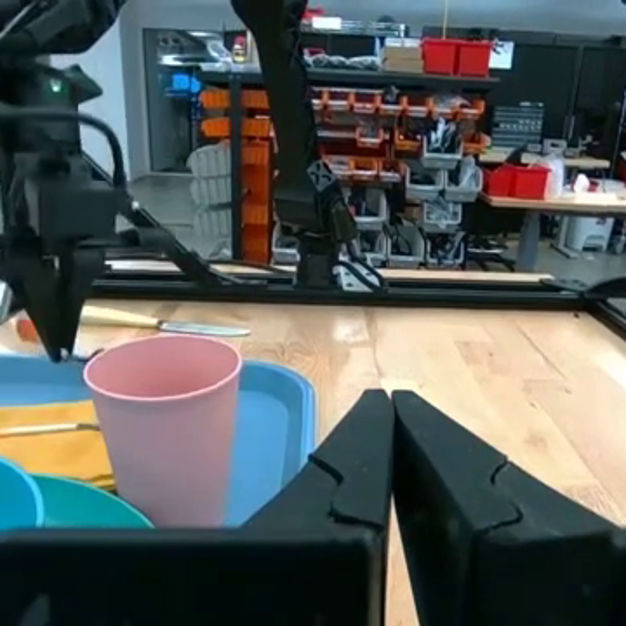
Prompt: quick one: x, y, z of the pink cup from the camera in millimetres? axes x right, y down, z forward.
Response: -94, 36, 316

